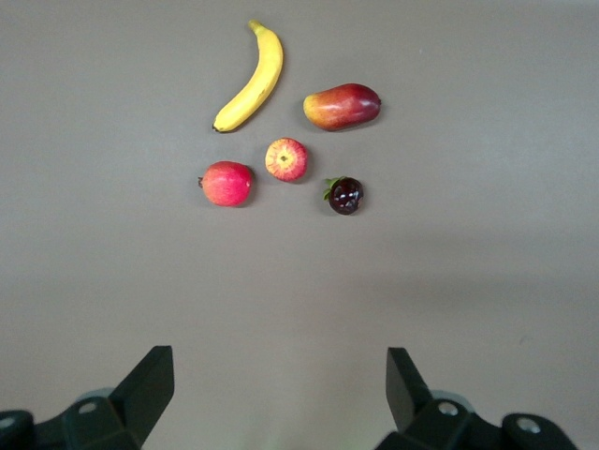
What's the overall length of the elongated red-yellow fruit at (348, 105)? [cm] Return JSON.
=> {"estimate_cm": 11.6}
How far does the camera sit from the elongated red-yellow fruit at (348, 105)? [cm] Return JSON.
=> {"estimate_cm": 55.9}
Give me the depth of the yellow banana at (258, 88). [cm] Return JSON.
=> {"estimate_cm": 58.5}
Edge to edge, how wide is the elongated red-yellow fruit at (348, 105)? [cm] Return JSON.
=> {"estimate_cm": 6.5}
